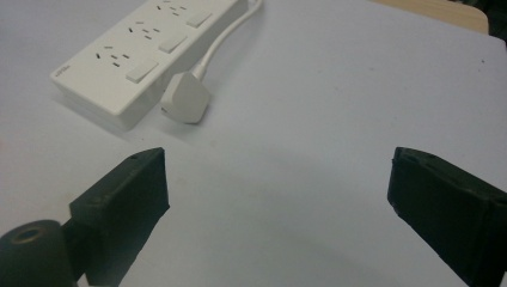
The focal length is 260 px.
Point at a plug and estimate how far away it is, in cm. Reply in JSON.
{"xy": [185, 98], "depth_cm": 21.7}
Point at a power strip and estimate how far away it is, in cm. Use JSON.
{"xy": [112, 78], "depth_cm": 23.1}
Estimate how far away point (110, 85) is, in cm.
22.7
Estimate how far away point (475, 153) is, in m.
0.227
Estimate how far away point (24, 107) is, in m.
0.244
